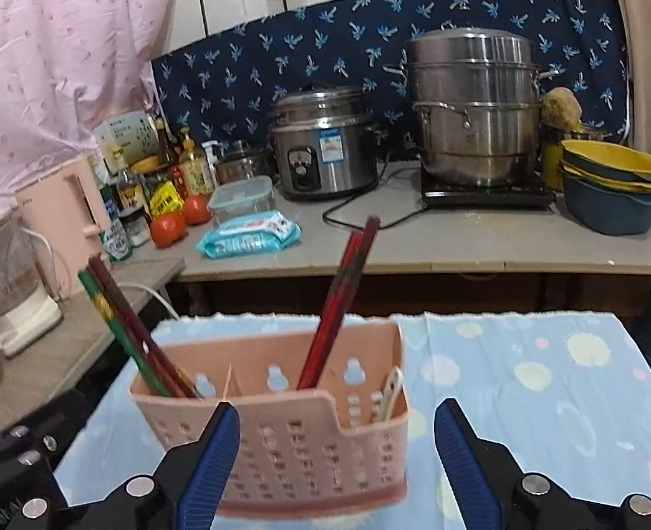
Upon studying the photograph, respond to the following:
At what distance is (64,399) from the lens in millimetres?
124

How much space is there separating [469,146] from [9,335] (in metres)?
0.901

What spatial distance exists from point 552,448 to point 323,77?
104.5cm

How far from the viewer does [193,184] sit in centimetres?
103.4

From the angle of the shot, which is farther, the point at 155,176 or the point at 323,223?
the point at 155,176

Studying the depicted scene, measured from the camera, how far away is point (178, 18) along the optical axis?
1.083 meters

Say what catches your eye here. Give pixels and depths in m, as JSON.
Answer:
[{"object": "pale utensil", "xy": [388, 393], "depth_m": 0.263}]

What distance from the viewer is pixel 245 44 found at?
3.306 feet

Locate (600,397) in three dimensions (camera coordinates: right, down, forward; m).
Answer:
(0.292, 0.131, 0.316)

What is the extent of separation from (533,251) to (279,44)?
0.886 meters

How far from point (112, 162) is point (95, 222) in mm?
364

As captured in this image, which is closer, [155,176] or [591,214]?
[591,214]

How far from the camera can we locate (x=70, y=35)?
751mm

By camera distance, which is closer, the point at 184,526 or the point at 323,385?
the point at 184,526

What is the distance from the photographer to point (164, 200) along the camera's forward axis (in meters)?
0.968

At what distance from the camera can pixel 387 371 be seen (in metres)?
0.274

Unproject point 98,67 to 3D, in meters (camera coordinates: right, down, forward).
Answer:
(-0.647, -0.588, 0.867)

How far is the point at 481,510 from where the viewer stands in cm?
6.8
